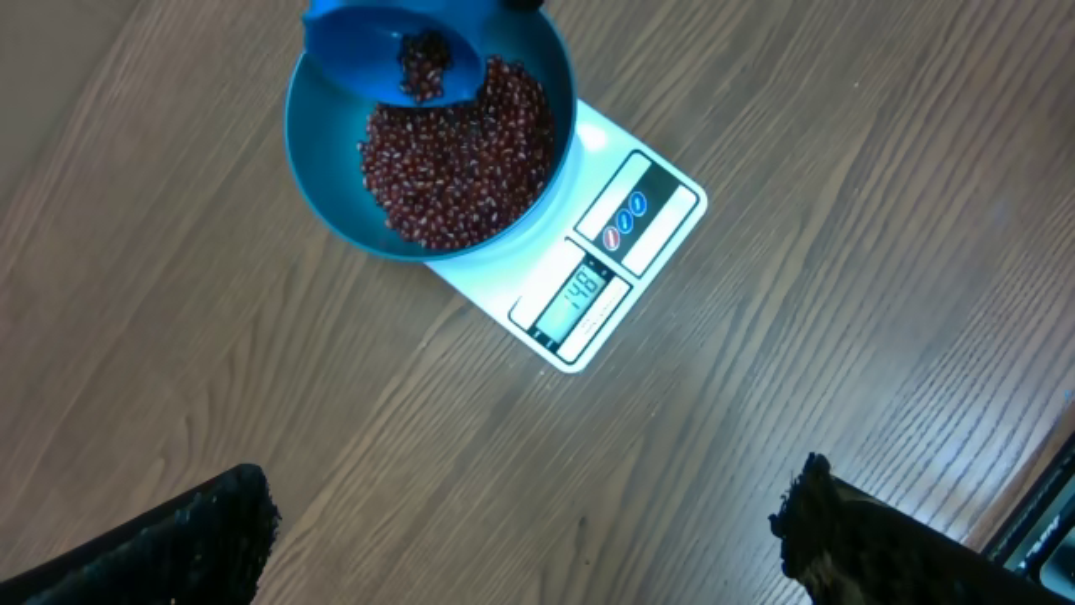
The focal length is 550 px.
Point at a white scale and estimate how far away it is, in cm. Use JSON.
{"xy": [558, 279], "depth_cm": 36.4}
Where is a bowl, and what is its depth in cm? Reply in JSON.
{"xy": [326, 111], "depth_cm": 33.3}
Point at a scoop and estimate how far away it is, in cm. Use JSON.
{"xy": [356, 27], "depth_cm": 25.7}
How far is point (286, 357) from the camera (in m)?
0.409
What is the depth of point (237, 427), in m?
0.412
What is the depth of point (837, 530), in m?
0.084
